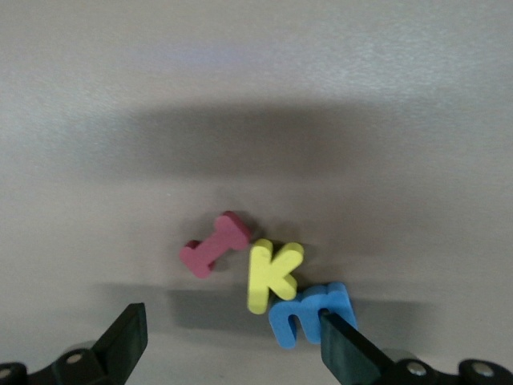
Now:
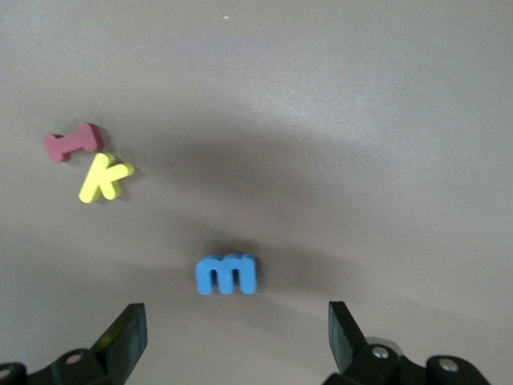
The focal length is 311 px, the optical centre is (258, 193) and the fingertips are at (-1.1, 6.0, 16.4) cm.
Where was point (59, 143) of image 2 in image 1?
[199, 253]
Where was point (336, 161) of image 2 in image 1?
out of view
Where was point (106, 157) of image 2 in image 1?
[264, 249]
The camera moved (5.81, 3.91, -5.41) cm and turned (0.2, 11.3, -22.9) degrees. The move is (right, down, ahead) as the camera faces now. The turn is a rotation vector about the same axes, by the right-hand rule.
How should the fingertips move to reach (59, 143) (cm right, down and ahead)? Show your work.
Same point in image 1: (199, 253)
Lens distortion: small
Corrected for the turn = (199, 253) rotated by (-0.2, -11.3, 22.9) degrees = (113, 216)
Parallax in y = 216 - 143 = 73 px
Pixels from centre = 216 - 193 = 23 px
Depth = (focal length * move down - pixels from centre * move ahead) / parallax = (311 * 3.91 - 23 * (-5.41)) / 73 = (1216.01 - (-124.43)) / 73 = 1340.44 / 73 = 18.4 cm
Right of the camera = (x - centre x) * depth / focal length = (59 - 258) * 18.4 / 311 = -11.8 cm
Down from the camera = (y - centre y) * depth / focal length = (143 - 193) * 18.4 / 311 = -3.0 cm
Offset = (right, down, depth) - fingertips = (-11.8, -3.0, 18.4) - (-1.1, 6.0, 16.4) = (-10.7, -9.0, 2.0) cm
Between the fingers? no
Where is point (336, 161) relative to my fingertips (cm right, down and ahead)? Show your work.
Same point in image 1: out of view, so can't triangulate
Depth by eye: about 17.8 cm
Right of the camera = (x - centre x) * depth / focal length = (336 - 258) * 17.8 / 311 = 4.5 cm
Down from the camera = (y - centre y) * depth / focal length = (161 - 193) * 17.8 / 311 = -1.8 cm
Offset = (right, down, depth) - fingertips = (4.5, -1.8, 17.8) - (-1.1, 6.0, 16.4) = (5.6, -7.8, 1.4) cm
Between the fingers? no
